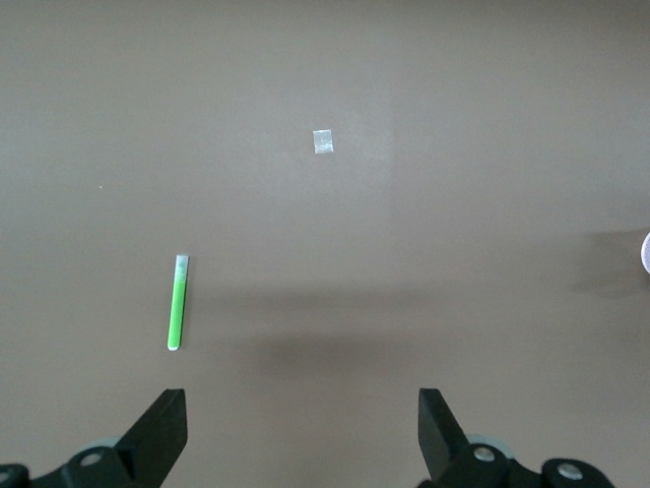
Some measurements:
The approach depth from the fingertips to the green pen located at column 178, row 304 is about 36.7 cm.
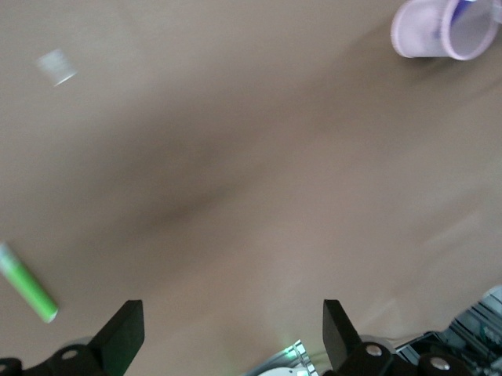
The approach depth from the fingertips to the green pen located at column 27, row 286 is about 24.0 cm.
